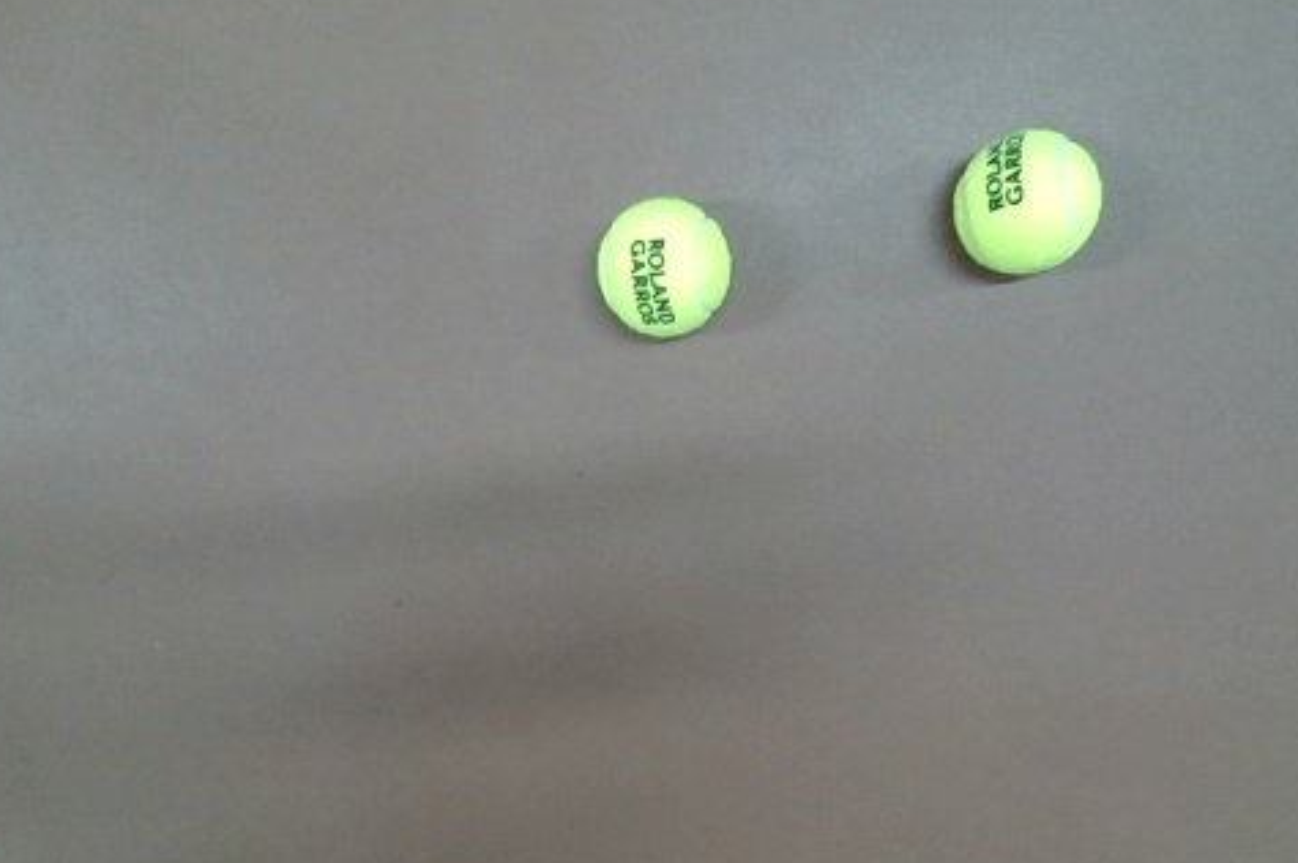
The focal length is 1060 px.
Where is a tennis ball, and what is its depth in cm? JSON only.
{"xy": [1028, 197], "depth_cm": 48.9}
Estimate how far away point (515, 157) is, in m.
0.56
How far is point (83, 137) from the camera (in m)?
0.58
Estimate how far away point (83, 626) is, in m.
0.66
